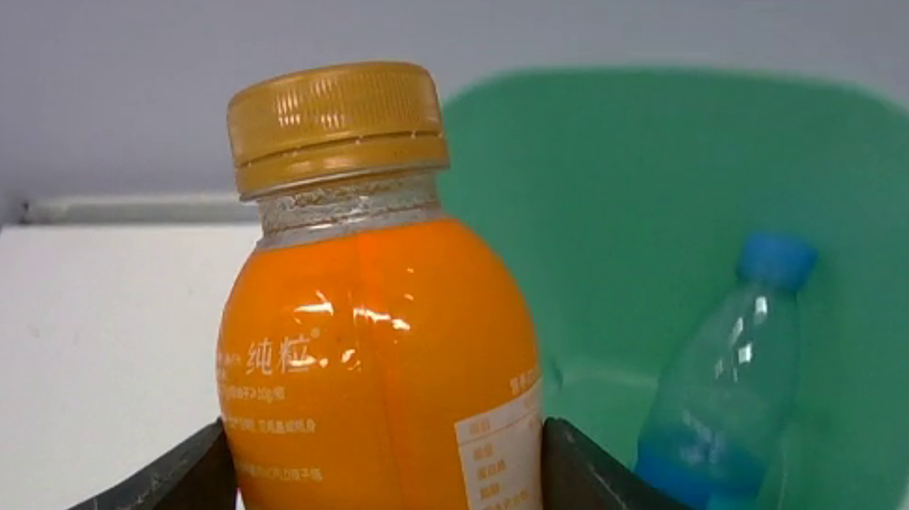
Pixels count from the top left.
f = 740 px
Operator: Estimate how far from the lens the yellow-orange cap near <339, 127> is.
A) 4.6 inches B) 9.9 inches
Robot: A
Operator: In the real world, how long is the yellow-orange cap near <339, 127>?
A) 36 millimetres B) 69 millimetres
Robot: A
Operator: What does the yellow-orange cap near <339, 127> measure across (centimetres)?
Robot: 1.7 centimetres
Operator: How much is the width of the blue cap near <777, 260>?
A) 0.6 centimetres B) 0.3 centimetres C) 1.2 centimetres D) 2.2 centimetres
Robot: D
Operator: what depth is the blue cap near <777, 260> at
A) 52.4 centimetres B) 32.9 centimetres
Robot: B
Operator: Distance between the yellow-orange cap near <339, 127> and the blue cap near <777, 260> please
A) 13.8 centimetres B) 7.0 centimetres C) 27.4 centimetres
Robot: C
